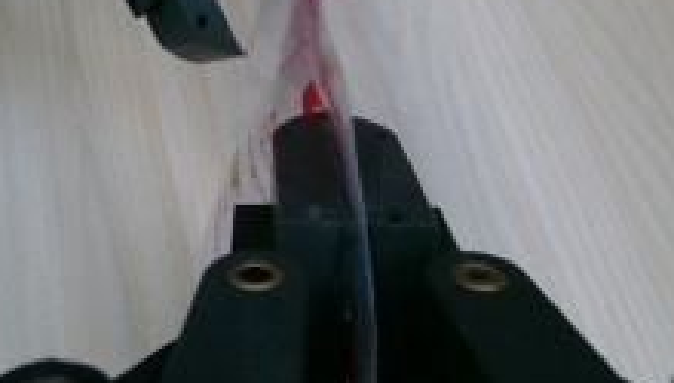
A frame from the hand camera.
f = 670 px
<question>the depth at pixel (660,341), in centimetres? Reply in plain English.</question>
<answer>The range from the camera to pixel (660,341) is 34.5 cm.</answer>
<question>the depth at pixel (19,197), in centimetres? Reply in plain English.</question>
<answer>The range from the camera to pixel (19,197) is 31.0 cm.</answer>
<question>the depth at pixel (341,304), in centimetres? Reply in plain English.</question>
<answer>The range from the camera to pixel (341,304) is 8.4 cm.</answer>
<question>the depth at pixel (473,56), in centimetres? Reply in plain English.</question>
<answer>The range from the camera to pixel (473,56) is 36.6 cm.</answer>
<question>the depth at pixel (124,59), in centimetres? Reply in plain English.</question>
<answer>The range from the camera to pixel (124,59) is 33.4 cm.</answer>
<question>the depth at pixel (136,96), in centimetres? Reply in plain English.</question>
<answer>The range from the camera to pixel (136,96) is 33.0 cm.</answer>
